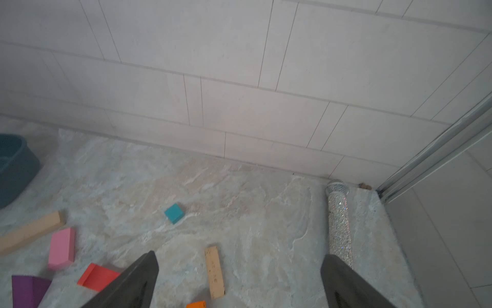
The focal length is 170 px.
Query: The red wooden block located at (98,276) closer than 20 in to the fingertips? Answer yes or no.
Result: Yes.
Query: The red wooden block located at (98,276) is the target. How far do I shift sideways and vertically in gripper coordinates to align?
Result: 9.2 in to the left, 7.7 in down.
